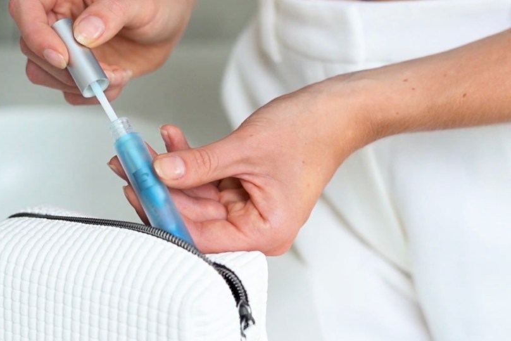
Depth estimate for the white cosmetic bag at (102, 284), please. I need it in cm.
60.0 cm
Which is closer to where the photo was taken from, the black zipper tape at (178, 241) or the spot at (419, 123)?
The black zipper tape at (178, 241)
Find the distance between the silver tube cap at (80, 60) and the camera. I need it in cm.
69.9 cm
